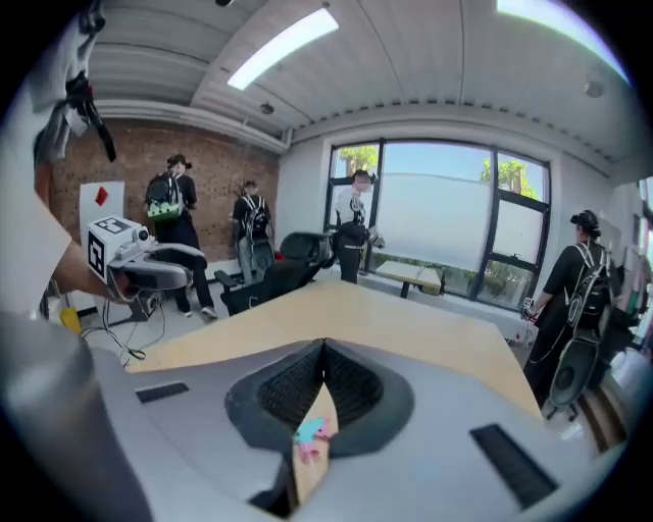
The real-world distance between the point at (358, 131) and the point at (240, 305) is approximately 2.67m.
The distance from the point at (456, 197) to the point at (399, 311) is 2.13m.
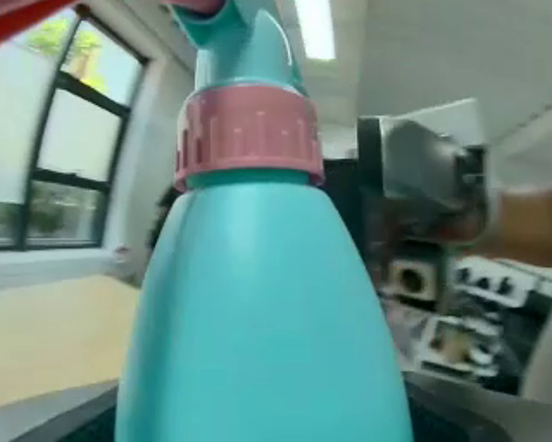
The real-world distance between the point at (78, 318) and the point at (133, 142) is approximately 2.54m.
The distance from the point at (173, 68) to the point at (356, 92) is 2.11m.
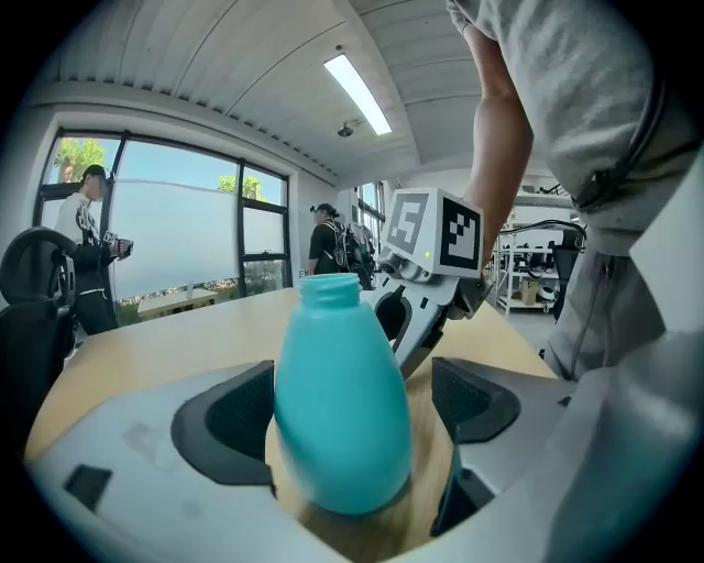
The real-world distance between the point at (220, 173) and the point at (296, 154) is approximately 1.32m.
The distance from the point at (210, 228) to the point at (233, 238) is 0.36m.
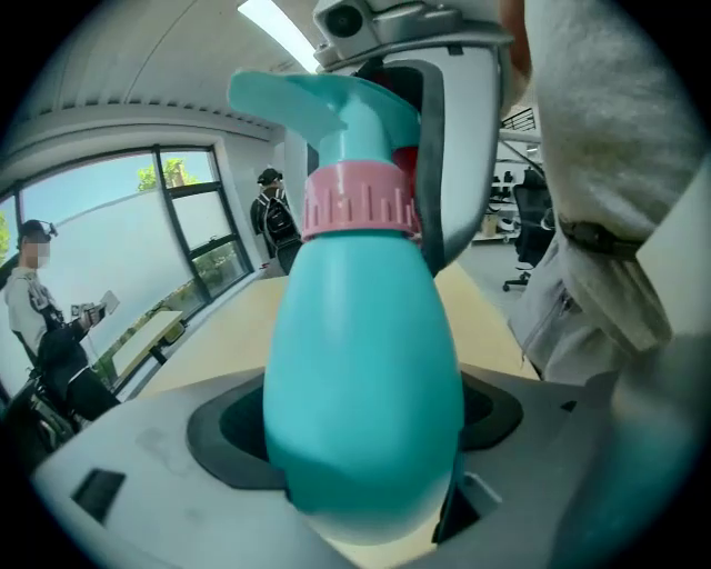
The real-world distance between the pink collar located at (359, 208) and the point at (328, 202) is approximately 0.02m.
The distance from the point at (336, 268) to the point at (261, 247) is 2.99m.
